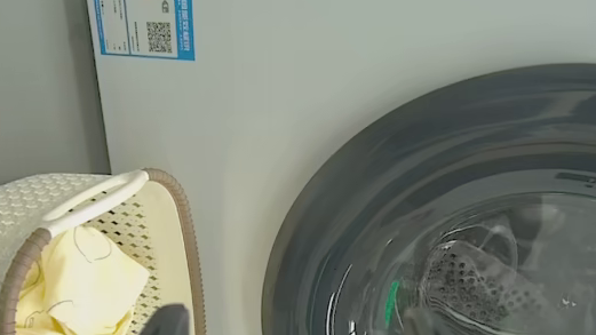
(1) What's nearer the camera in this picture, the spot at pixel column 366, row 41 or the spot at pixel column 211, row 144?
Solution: the spot at pixel column 366, row 41
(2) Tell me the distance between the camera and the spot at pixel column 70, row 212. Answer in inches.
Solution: roughly 14.8 inches
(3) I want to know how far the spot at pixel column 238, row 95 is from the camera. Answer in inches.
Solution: roughly 19.3 inches
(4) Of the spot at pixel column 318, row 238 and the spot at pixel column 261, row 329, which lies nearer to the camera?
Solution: the spot at pixel column 318, row 238
